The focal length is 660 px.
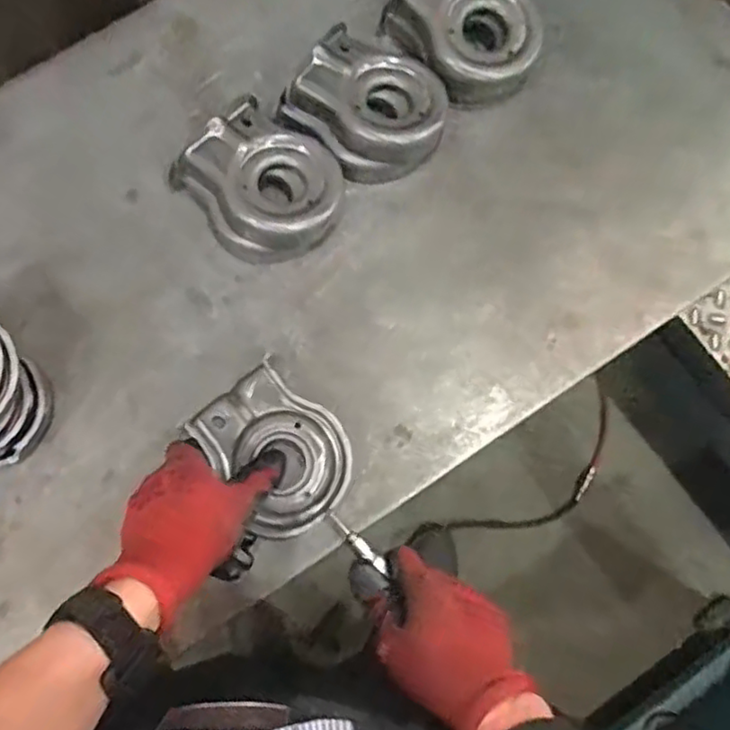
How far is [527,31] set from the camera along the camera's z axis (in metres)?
0.558

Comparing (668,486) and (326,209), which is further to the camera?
(668,486)

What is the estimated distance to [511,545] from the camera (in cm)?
120.4

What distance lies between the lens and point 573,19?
1.988 ft

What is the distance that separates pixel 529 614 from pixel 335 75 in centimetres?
100.2

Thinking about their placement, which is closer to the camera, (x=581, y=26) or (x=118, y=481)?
(x=118, y=481)

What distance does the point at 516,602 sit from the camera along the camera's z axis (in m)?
1.181

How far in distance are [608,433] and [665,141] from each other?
2.508ft

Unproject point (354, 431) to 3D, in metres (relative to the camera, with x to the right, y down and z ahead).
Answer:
(-0.008, 0.053, 0.515)

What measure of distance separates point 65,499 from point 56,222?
0.241 m

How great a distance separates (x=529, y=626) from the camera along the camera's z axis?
1.191 metres

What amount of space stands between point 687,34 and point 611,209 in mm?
188

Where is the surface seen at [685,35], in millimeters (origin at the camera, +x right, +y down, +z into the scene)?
(293, -302, 602)

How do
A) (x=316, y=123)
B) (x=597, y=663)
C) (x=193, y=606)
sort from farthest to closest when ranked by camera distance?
(x=597, y=663)
(x=316, y=123)
(x=193, y=606)

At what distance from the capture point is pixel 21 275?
56.2 centimetres

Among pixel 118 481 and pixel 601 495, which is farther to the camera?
pixel 601 495

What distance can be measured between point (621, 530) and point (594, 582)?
0.354ft

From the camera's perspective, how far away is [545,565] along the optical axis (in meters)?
1.204

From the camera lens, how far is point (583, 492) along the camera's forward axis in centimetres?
122.9

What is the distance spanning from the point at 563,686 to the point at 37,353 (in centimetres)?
106.9

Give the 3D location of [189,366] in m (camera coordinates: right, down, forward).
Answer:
(-0.142, 0.001, 0.531)

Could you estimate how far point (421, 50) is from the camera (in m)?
0.563

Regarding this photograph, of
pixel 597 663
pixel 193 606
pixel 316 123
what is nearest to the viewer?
pixel 193 606
